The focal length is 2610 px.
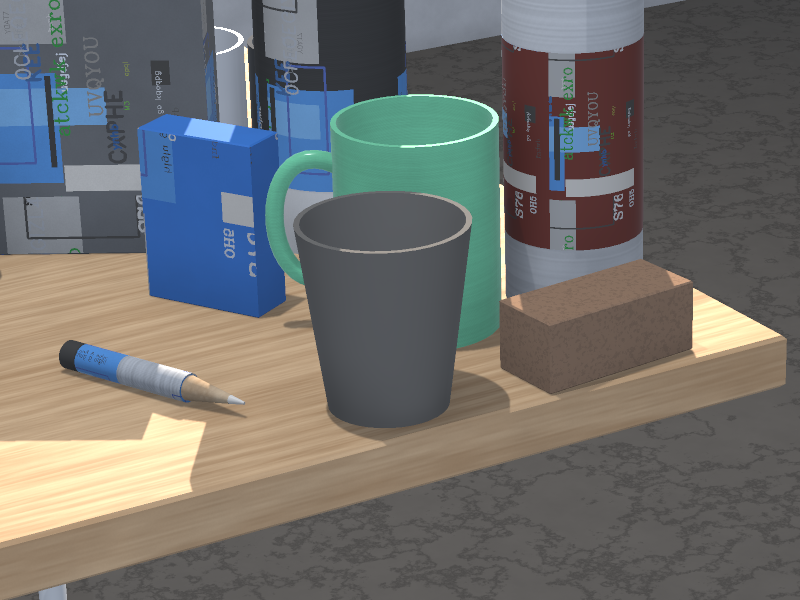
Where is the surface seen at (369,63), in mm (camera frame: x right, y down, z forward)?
(-17, -134, 1478)

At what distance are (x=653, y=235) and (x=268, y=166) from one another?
8.310 ft

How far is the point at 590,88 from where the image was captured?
4.489 ft

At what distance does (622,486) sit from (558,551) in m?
0.184

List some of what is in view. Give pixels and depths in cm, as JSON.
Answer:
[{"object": "cup", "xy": [385, 301], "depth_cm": 125.8}]

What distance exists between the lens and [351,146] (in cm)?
135.3

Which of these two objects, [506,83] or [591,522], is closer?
[506,83]

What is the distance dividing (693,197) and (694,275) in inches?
12.93

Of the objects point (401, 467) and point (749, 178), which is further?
point (749, 178)

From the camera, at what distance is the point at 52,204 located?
152.0cm

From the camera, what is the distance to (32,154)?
1509mm

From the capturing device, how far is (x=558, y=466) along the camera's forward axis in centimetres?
318.4

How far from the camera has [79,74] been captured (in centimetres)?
148.9

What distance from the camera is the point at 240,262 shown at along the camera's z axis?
142.4 cm

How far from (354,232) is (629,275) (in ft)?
0.496

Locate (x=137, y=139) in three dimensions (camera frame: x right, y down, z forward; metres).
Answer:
(-0.151, -0.092, 1.503)

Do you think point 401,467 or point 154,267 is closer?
point 401,467

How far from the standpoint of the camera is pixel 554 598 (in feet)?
9.436
